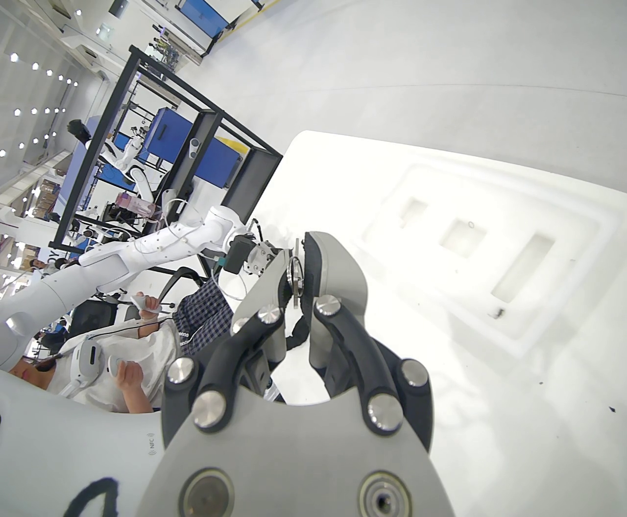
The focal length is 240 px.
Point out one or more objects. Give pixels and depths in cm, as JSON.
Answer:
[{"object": "foam tray", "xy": [490, 236], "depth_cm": 32.0}, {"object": "small metal key", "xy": [296, 280], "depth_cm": 11.3}]

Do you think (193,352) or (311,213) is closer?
(311,213)

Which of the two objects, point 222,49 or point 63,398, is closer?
point 63,398

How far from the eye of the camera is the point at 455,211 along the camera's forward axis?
361 mm

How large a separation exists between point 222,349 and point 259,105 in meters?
3.13

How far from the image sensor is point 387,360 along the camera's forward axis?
0.08 m

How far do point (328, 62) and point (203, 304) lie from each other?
2.25 m

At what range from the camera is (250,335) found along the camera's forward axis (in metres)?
0.08

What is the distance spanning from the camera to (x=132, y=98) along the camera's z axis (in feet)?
12.16

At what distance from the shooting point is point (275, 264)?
11.8 centimetres

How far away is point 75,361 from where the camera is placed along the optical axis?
0.69 meters

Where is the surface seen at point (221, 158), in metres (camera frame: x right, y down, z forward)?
(-0.795, -0.817, 2.136)

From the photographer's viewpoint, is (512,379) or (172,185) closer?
(512,379)

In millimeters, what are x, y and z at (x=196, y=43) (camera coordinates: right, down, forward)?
(-2176, -3983, 4339)

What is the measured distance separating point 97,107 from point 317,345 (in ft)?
20.52

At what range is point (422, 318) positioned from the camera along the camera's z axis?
0.38 m

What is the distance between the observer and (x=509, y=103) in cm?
94.4

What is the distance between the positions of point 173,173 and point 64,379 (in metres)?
0.97
